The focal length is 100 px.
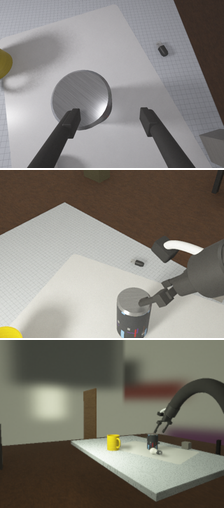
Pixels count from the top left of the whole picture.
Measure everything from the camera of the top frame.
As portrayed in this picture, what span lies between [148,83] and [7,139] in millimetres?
318

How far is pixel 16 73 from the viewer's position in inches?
9.91

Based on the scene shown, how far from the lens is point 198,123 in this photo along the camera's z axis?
0.216 meters

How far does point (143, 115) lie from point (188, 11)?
1792 mm

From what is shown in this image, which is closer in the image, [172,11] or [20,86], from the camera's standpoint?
[20,86]

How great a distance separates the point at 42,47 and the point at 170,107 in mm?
345

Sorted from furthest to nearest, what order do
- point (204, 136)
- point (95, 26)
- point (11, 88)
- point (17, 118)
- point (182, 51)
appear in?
point (95, 26)
point (182, 51)
point (11, 88)
point (17, 118)
point (204, 136)

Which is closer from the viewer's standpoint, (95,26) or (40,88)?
(40,88)

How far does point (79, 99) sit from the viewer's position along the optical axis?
0.401ft

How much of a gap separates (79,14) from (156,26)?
0.739ft

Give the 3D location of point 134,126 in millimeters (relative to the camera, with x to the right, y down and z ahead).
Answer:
(46, 87, 215)

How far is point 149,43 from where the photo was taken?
0.903ft

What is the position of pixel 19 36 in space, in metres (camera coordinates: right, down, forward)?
(-0.254, -0.130, 0.285)

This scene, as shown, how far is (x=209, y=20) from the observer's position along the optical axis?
1261 mm

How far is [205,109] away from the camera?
0.737 feet

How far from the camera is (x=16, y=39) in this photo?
0.925ft

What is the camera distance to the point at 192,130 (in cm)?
21.3
